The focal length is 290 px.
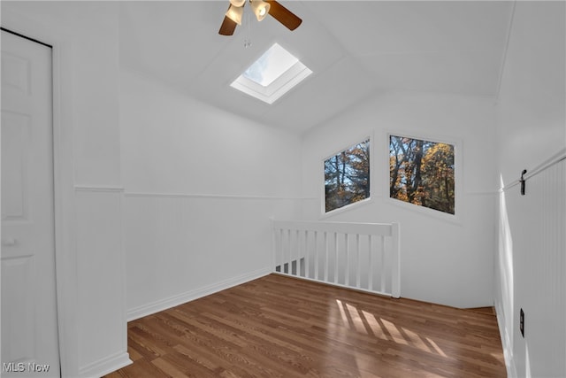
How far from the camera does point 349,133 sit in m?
4.66

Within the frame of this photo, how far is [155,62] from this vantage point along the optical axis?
107 inches

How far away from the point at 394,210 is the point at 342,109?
5.84ft

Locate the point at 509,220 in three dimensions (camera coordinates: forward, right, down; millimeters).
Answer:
(1948, 1544, 217)

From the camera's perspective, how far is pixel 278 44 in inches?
128

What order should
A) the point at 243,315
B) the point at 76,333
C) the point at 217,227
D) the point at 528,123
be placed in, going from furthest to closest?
1. the point at 217,227
2. the point at 243,315
3. the point at 76,333
4. the point at 528,123

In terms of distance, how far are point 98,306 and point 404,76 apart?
3.85 m

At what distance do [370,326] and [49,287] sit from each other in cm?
233

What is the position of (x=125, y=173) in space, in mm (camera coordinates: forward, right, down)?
(2629, -1450, -146)

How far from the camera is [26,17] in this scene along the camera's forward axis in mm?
1549

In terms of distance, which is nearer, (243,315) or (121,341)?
(121,341)

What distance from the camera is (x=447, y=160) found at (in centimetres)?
395

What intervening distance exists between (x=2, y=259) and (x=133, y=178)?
127cm

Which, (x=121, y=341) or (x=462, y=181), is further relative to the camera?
(x=462, y=181)

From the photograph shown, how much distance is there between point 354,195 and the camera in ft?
15.3

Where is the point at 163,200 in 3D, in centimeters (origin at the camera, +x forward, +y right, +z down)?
(291, -122, 12)

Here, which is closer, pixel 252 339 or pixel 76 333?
pixel 76 333

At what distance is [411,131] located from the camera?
162 inches

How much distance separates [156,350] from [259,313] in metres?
0.95

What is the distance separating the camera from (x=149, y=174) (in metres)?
2.81

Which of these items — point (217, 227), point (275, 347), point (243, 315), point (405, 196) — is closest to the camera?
point (275, 347)

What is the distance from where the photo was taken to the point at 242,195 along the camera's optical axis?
153 inches

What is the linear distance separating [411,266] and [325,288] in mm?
1427
